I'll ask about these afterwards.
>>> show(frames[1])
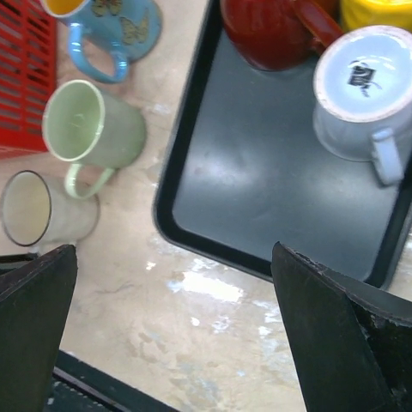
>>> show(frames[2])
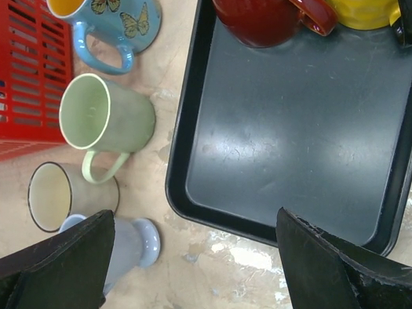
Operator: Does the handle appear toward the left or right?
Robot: left
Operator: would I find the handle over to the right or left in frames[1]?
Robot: left
